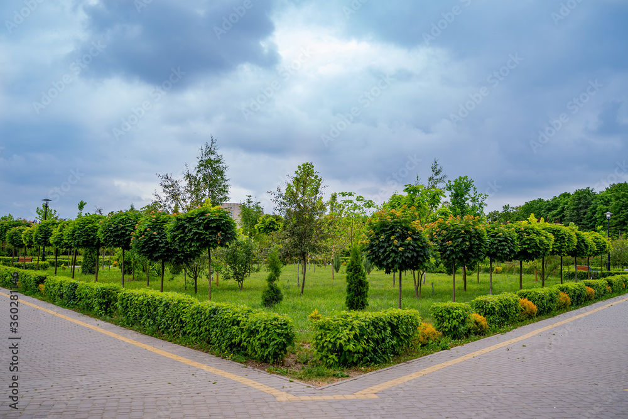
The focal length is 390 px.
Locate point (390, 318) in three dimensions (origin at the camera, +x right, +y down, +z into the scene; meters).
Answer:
(1.60, 2.27, 8.17)

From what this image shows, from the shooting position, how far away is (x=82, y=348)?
8.68 metres

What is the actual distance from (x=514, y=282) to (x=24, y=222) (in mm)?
37140

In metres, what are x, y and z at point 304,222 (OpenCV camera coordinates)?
(-0.45, 0.66, 19.58)

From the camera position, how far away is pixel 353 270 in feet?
44.4

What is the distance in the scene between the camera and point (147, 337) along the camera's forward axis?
10.2 metres

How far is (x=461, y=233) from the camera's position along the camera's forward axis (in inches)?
544

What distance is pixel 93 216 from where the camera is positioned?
19078 mm

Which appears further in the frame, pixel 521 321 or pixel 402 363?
pixel 521 321

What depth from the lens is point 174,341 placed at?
9.65 meters

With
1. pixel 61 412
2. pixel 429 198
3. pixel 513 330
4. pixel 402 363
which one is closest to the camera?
pixel 61 412

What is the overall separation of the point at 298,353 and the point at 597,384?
207 inches

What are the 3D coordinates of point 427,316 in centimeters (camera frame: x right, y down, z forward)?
(360, 339, 1252)

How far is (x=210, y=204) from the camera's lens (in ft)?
42.0

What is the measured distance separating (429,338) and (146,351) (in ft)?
21.1

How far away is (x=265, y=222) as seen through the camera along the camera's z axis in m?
26.1

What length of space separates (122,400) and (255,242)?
16253 millimetres

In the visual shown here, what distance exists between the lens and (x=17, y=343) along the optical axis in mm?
8992

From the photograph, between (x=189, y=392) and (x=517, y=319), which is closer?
(x=189, y=392)

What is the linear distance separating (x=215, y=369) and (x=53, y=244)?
61.7 ft

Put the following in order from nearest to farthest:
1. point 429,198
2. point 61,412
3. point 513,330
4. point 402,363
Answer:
1. point 61,412
2. point 402,363
3. point 513,330
4. point 429,198

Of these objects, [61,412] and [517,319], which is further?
[517,319]

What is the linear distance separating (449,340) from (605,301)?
50.4 ft
